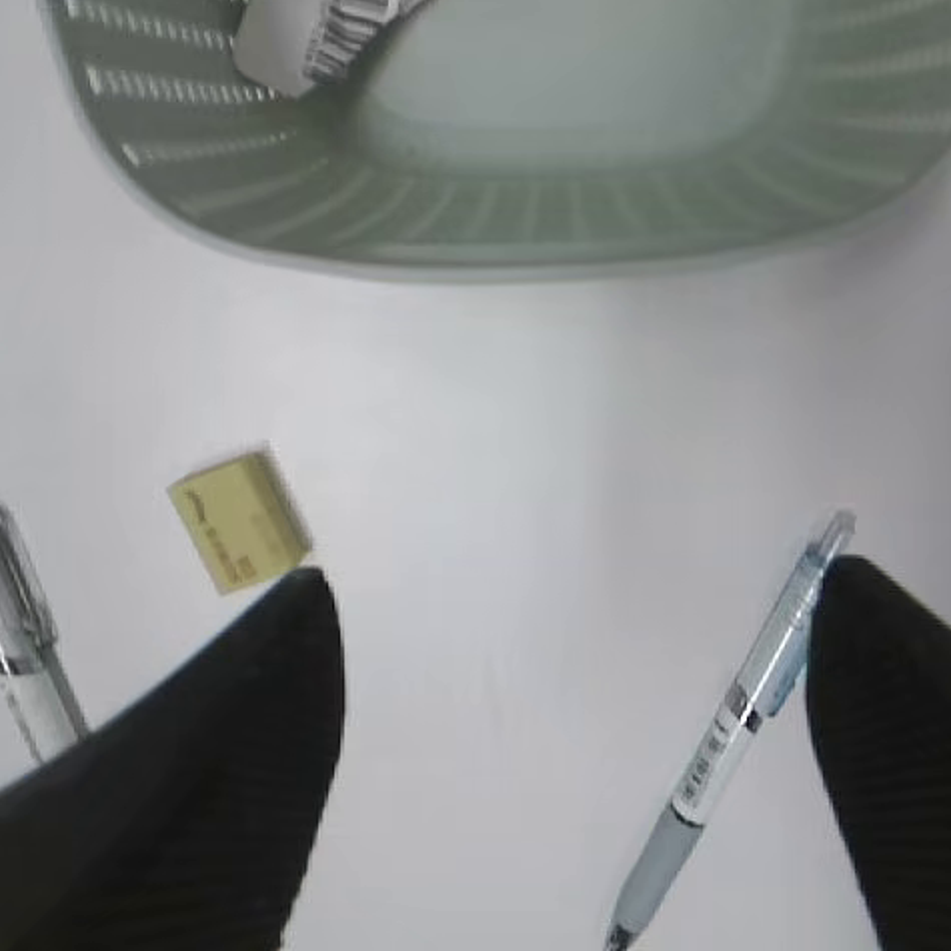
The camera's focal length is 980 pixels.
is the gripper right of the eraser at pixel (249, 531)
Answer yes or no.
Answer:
yes
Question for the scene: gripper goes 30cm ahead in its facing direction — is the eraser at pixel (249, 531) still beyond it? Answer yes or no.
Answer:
no
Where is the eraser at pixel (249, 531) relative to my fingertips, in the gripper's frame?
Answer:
left 8.0cm; down 5.1cm; forward 11.7cm
